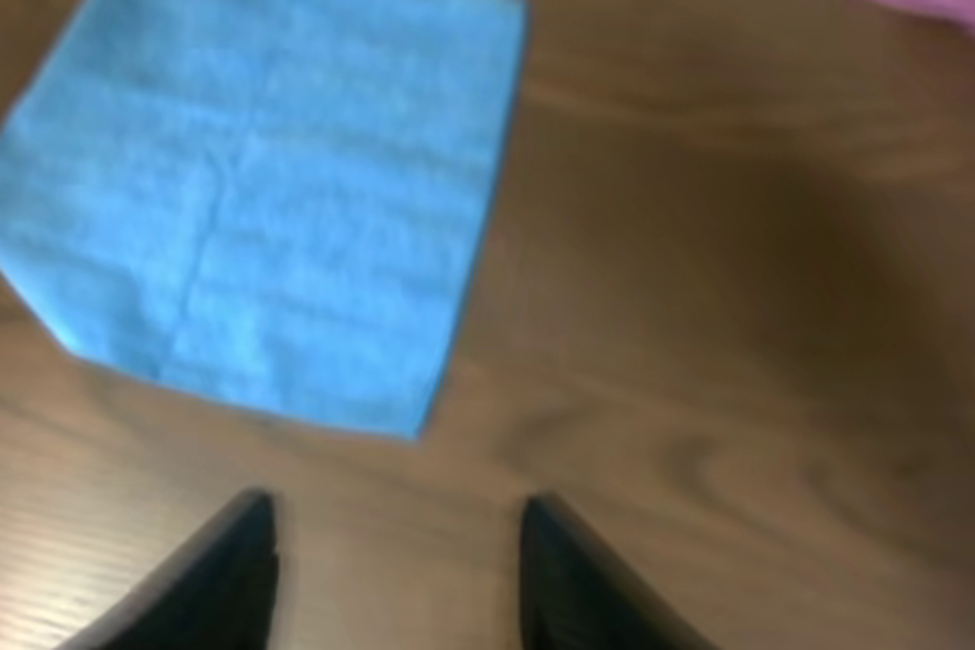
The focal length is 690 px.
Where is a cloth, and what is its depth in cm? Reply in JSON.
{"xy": [224, 190], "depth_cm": 41.3}
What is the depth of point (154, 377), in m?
0.386
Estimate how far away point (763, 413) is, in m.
0.392
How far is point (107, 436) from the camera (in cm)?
38.1
